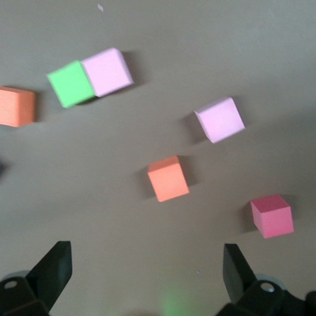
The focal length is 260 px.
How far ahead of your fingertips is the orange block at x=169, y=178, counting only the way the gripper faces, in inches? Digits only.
12.6
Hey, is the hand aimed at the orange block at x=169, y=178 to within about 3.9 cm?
yep
